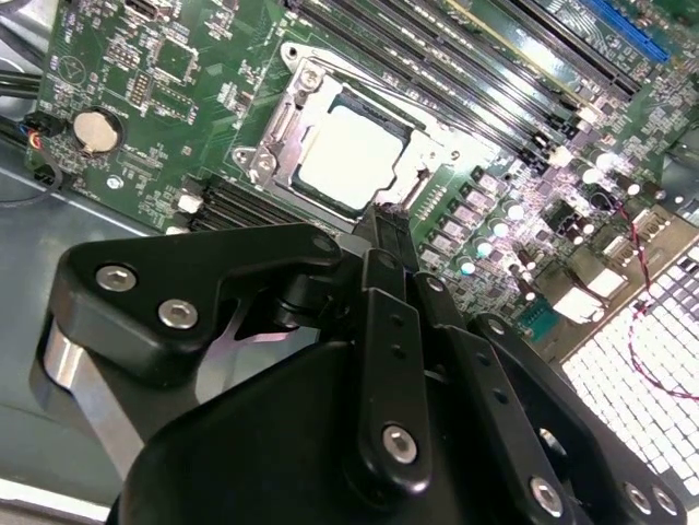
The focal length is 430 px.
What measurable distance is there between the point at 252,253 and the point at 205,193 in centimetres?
13.4

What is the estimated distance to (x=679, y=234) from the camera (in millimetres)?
217

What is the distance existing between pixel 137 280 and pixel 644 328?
0.235m

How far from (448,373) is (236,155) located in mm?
169

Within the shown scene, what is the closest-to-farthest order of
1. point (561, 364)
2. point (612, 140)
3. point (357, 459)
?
point (357, 459)
point (612, 140)
point (561, 364)

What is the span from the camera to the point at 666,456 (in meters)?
0.181

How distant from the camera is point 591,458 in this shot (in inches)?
3.39

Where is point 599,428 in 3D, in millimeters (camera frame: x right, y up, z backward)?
(55, -37, -94)

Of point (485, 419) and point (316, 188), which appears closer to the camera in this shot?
point (485, 419)

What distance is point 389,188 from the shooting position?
222 mm

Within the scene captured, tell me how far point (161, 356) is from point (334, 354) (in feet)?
0.107

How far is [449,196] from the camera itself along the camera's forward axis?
0.234 m

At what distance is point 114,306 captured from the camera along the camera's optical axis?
67 mm

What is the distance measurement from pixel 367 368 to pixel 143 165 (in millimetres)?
196

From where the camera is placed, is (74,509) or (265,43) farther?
(265,43)

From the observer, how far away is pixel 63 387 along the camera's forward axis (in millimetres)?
76

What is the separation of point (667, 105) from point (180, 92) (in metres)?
0.238

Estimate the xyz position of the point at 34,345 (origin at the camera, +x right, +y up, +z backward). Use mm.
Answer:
(-115, -31, -156)

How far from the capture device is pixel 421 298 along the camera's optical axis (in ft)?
0.385

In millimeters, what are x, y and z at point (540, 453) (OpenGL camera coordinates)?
(33, -33, -74)

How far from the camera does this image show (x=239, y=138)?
216 millimetres

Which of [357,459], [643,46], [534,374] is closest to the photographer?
[357,459]
